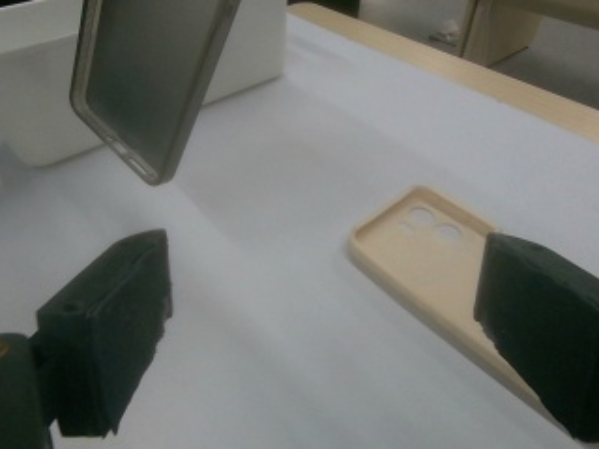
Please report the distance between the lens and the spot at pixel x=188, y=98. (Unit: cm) 18.3cm
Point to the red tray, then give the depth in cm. I can't tell, because I don't see any red tray.
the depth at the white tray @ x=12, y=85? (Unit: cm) 27.0cm
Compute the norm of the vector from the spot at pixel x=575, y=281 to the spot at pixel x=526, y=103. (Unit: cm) 42.0cm
